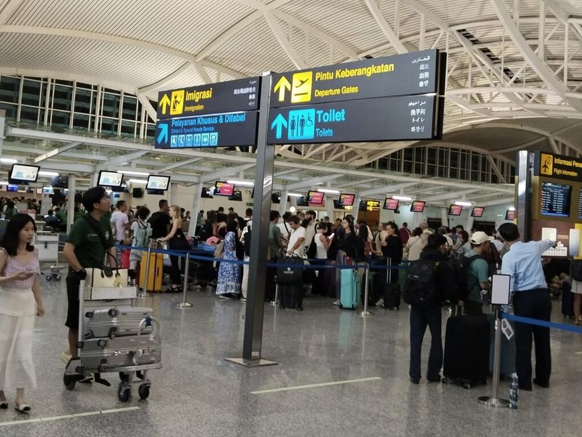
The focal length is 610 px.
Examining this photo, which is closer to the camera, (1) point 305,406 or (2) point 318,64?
(1) point 305,406

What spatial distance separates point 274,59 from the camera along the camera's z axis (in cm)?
2702

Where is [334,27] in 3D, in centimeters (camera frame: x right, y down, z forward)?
(170, -744, 2385)

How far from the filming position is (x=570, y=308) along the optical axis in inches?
491

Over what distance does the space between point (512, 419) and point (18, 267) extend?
408 cm

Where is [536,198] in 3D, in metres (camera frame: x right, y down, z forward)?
(3.53, -0.29, 8.86)

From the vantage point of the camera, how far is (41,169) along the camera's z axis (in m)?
23.1

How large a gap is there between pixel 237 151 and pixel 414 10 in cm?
854

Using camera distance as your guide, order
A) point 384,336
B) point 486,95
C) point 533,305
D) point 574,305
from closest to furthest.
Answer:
point 533,305
point 384,336
point 574,305
point 486,95

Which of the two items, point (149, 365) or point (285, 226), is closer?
point (149, 365)

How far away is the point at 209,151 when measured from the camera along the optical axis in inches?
892

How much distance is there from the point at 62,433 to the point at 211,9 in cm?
2050

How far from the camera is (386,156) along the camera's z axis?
4641cm

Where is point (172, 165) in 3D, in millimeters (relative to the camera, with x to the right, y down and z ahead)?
(-4629, -2052, 23707)

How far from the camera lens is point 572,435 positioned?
469 centimetres

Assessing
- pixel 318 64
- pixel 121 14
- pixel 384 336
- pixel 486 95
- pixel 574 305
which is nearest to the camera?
pixel 384 336

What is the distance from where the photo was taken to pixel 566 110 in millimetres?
25110

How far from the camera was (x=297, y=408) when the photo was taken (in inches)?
194

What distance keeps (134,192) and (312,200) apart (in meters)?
8.53

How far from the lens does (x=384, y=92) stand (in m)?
5.77

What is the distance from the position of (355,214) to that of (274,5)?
546 inches

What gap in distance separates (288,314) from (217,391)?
5.15 meters

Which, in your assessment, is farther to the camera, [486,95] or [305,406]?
[486,95]
